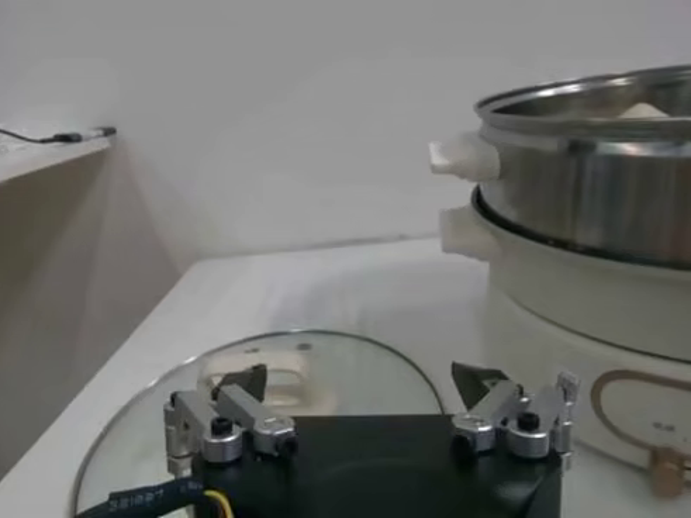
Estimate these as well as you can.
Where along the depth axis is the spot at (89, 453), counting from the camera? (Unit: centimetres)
~35.8 centimetres.

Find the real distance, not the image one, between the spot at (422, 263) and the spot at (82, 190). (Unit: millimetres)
~533 millimetres.

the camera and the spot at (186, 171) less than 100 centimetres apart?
Yes.

